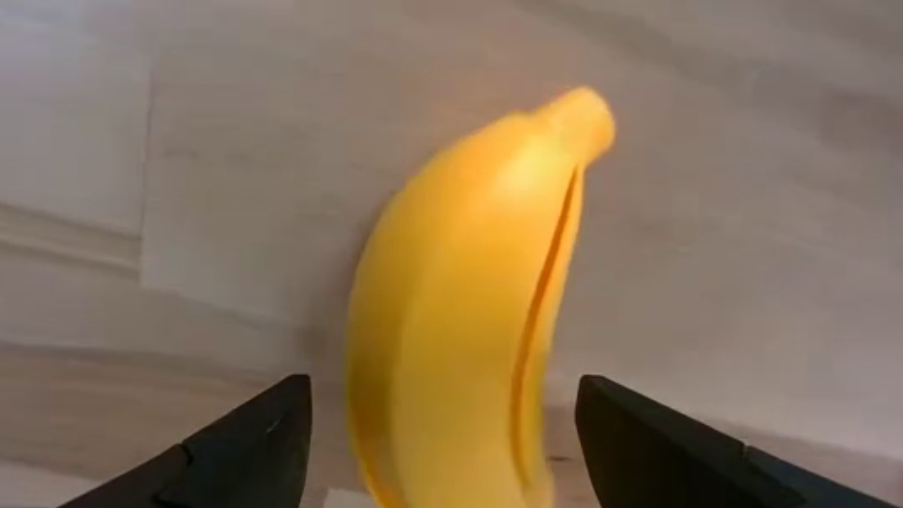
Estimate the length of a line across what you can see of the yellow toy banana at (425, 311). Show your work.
True span ~ 3.4 cm
Edge pixels: (352, 301), (551, 329)
Span in the image = sqrt((551 - 352)**2 + (329 - 301)**2) = 201 px
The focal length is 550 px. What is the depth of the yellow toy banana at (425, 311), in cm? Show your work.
Distance from the camera = focal length * true span / span in the image = 550 * 3.4 / 201 = 9.3 cm
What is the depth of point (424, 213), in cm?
8.6
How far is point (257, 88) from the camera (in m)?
0.091
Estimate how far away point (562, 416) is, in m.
0.126
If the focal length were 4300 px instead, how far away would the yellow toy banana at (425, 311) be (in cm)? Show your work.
Distance from the camera = focal length * true span / span in the image = 4300 * 3.4 / 201 = 72.7 cm
